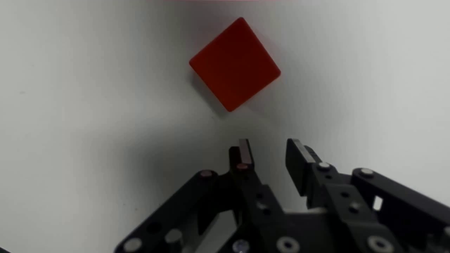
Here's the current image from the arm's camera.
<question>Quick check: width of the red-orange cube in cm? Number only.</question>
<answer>5.0</answer>
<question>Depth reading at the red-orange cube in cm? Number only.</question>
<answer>17.4</answer>
